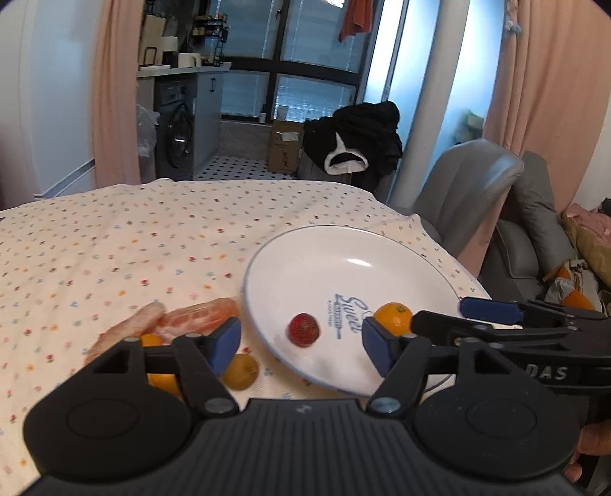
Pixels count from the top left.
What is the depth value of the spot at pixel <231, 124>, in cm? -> 246.2 centimetres
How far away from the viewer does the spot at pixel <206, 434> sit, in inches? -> 1.9 inches
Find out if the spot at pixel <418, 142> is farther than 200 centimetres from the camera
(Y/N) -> N
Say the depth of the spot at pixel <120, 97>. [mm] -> 834 millimetres
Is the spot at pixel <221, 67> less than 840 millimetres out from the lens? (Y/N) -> N
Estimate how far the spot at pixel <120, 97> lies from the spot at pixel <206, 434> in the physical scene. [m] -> 1.250 metres
